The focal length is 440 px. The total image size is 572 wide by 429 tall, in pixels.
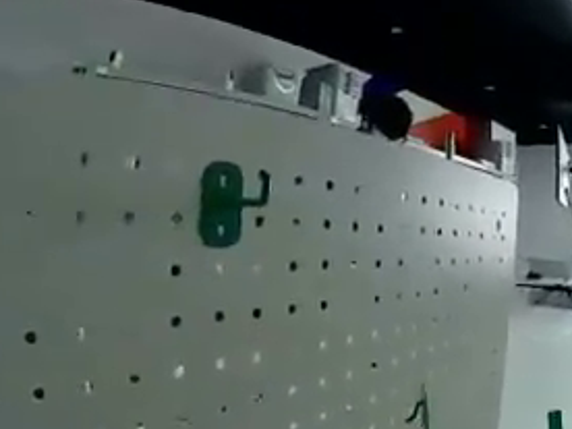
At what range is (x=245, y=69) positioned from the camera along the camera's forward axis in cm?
302.3

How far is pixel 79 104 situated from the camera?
18.7 centimetres

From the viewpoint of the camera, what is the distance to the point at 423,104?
13.994 feet

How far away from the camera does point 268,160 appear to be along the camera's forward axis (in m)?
0.253

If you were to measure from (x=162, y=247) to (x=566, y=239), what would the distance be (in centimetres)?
524.9

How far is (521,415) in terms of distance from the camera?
0.612m

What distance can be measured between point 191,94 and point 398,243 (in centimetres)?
19.0

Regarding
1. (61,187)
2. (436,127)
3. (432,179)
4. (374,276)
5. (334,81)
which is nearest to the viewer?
(61,187)

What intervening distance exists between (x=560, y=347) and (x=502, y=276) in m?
0.868

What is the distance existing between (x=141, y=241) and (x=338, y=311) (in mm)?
143

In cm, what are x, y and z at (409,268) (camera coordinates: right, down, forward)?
(9.6, 4.2, 33.2)

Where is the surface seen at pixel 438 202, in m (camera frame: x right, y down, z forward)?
(0.128, -0.012, 0.357)

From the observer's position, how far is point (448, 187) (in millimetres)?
365

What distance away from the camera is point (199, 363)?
0.736 feet

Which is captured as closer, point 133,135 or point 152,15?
point 133,135

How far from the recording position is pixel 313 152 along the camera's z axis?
10.73 inches

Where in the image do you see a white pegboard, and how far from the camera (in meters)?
(56, 403), 0.175 meters

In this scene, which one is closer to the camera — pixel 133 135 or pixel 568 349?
pixel 133 135
